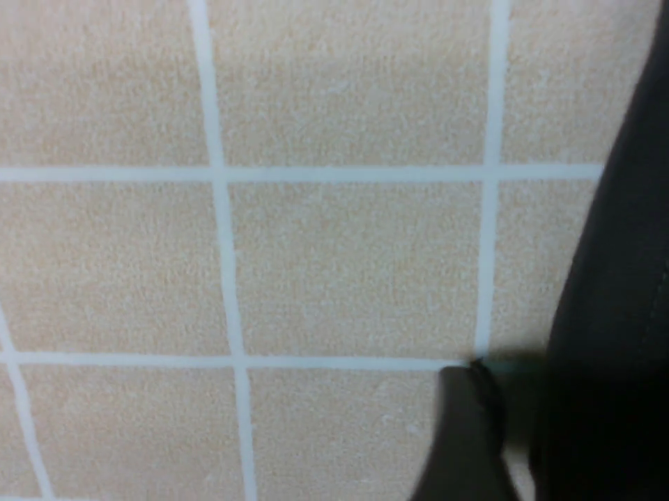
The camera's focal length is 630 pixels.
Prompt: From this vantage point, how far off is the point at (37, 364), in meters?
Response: 0.129 m

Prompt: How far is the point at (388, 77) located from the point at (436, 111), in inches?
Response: 0.4 in

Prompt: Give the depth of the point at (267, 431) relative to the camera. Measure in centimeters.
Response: 13.0 cm

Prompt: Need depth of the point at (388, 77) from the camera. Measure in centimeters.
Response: 10.0 cm

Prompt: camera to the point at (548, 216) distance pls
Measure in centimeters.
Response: 10.6 cm

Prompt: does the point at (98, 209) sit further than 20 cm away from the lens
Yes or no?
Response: no

